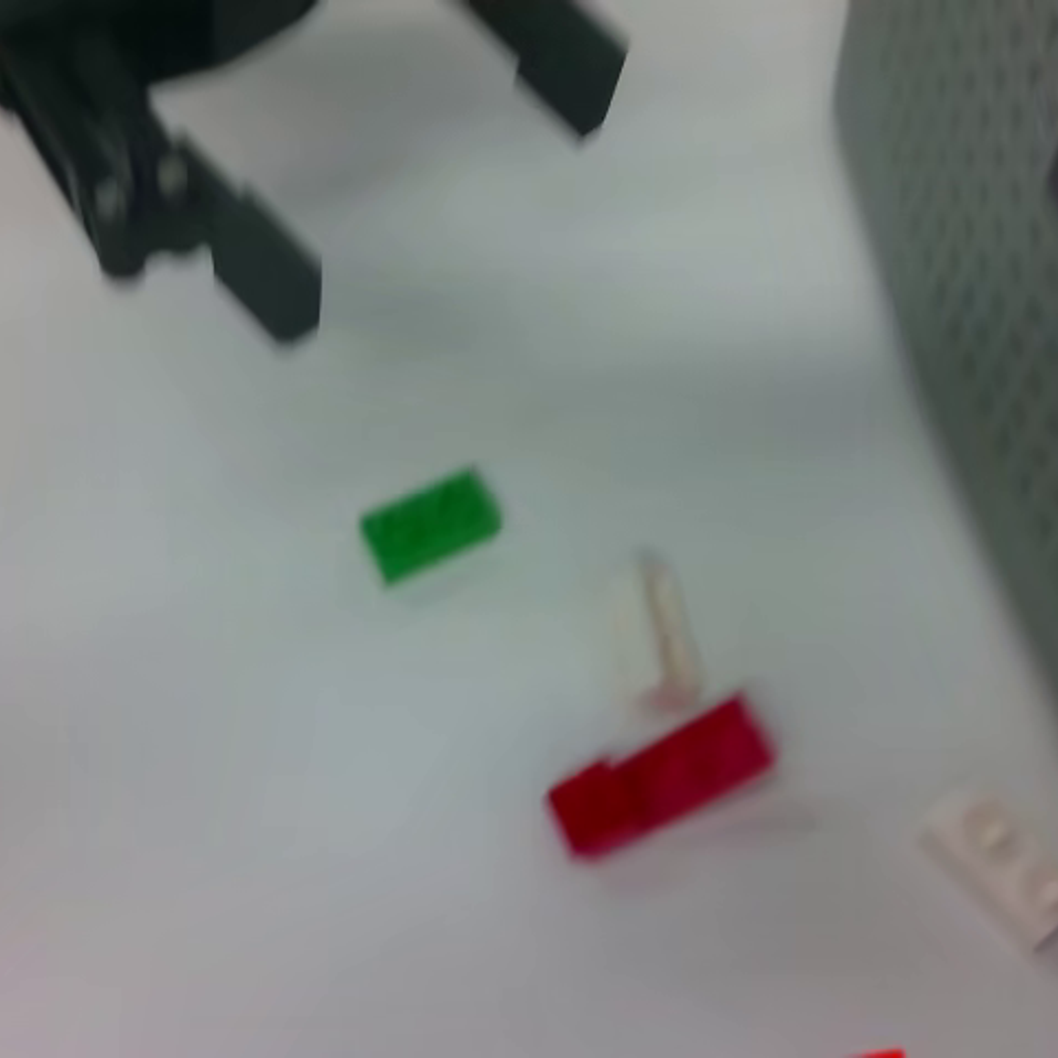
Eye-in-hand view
Prompt: If fog creeps into the image from the bottom edge, which of the red block @ column 609, row 805 or the green block @ column 452, row 516 is swallowed first?
A. the red block
B. the green block
Response: A.

Prompt: After a quarter turn clockwise of the image, which of the green block @ column 452, row 516 or the red block @ column 609, row 805 lies closer to the right edge?
A. the red block
B. the green block
Response: B.

